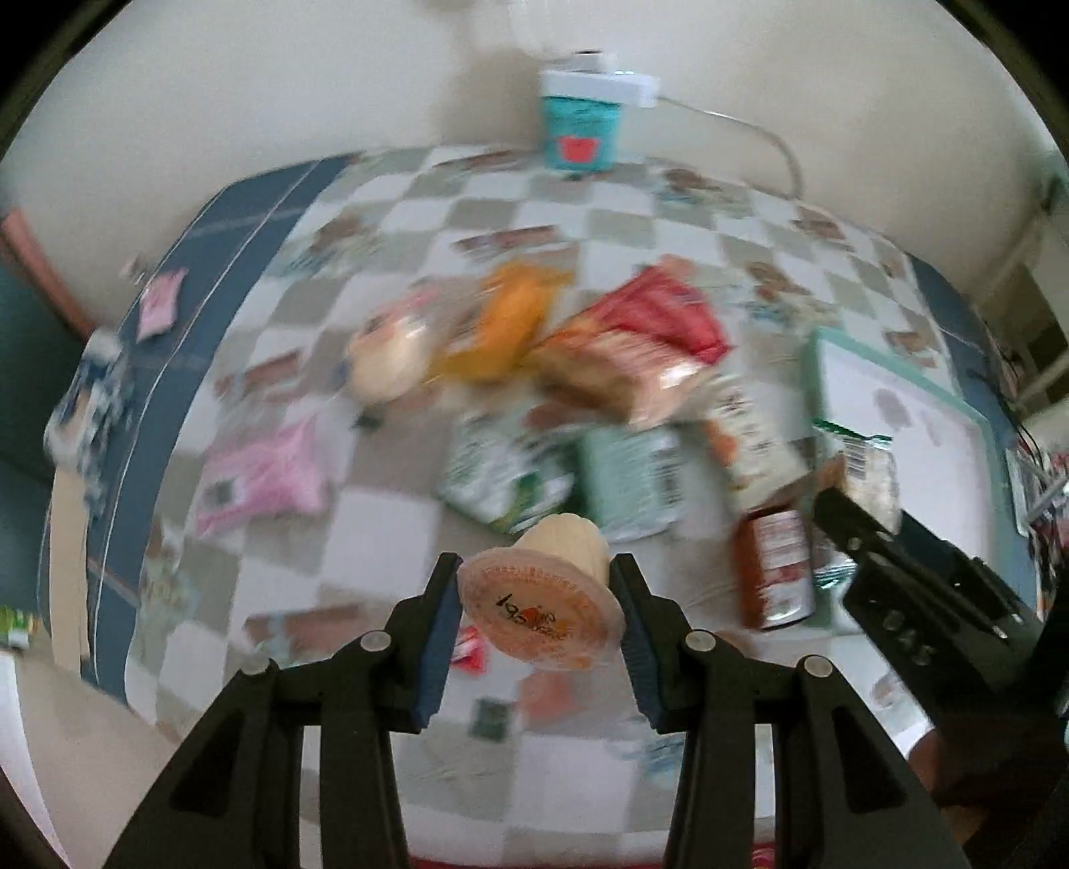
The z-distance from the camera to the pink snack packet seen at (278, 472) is 20.7 centimetres.
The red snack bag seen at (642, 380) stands 4.7 centimetres high.
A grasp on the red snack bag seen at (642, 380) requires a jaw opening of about 5.2 centimetres.
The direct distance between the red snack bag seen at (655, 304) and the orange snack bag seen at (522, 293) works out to 8.6 centimetres.
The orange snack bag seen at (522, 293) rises 4.3 centimetres from the work surface.
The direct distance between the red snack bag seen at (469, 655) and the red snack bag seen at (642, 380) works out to 17.2 centimetres.
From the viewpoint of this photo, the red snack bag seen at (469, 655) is 19.6 centimetres away.
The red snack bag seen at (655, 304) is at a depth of 24.5 centimetres.
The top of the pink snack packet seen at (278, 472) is 3.6 centimetres above the work surface.
